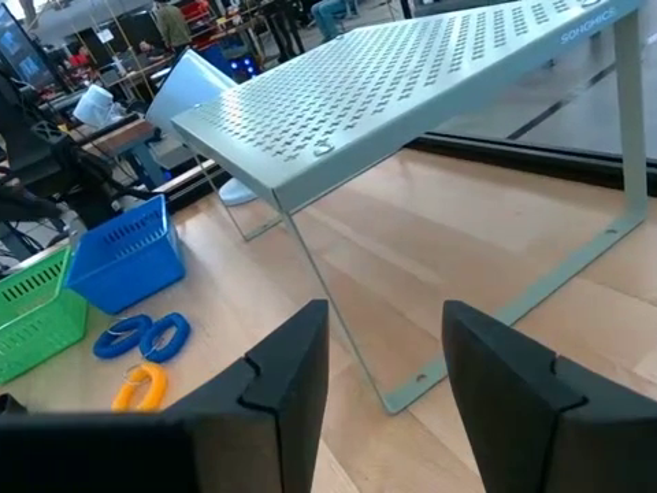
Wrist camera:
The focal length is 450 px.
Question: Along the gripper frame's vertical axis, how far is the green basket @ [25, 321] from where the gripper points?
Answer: down 0.16 m

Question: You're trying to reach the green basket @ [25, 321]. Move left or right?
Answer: left

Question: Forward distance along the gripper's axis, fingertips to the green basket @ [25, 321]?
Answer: roughly 0.27 m

